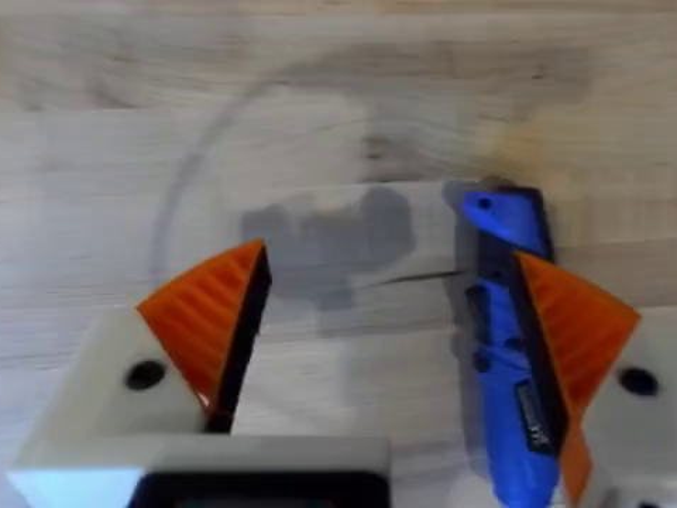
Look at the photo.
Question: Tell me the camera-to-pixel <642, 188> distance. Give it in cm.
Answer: 31.0

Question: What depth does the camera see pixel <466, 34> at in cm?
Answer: 28.4

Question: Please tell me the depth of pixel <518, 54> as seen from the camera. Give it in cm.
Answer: 28.8

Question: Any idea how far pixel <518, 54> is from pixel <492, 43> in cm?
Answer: 1.7

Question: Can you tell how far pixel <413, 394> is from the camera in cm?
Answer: 32.5

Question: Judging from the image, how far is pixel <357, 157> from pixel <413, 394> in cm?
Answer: 15.2

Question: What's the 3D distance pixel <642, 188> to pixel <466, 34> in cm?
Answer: 14.7

